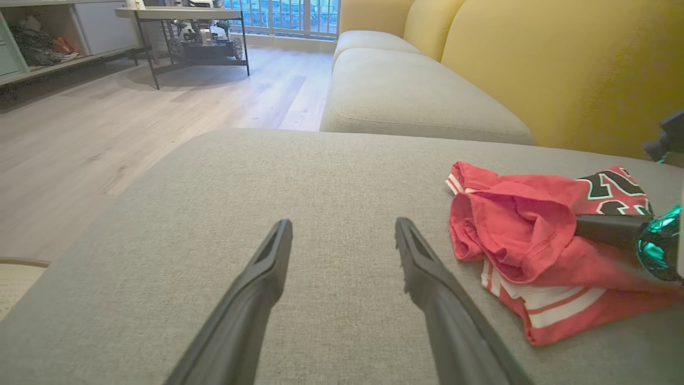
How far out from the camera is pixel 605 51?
547 millimetres

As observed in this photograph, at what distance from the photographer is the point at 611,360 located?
0.182 meters

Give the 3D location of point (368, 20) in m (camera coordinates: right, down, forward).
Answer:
(0.251, -1.741, 2.432)

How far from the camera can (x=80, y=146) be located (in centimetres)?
107.3

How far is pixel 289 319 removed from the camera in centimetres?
19.1

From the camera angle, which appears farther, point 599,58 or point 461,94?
point 461,94

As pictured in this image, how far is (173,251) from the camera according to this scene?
230mm

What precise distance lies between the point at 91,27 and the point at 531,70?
2.605 m

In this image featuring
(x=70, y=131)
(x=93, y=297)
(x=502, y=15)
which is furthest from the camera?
(x=70, y=131)

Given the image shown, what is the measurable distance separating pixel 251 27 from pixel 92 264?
13.191 ft

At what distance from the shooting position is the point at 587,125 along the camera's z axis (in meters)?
0.611

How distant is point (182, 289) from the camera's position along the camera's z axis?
202mm

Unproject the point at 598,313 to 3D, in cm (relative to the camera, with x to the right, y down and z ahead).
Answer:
(19.9, 8.6, 19.3)

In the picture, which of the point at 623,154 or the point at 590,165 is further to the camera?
the point at 623,154

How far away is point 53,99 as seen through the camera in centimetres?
146.3

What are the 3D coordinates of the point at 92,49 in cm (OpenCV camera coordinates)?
(-175.8, -108.7, 172.5)

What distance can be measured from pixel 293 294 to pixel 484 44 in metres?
1.270

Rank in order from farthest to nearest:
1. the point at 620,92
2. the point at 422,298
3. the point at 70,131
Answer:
the point at 70,131
the point at 620,92
the point at 422,298

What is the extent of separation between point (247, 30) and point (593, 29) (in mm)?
3816

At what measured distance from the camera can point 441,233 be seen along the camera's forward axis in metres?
0.260

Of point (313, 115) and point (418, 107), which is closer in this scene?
point (418, 107)

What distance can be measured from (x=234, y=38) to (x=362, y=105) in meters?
2.461

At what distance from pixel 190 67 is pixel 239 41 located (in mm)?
531
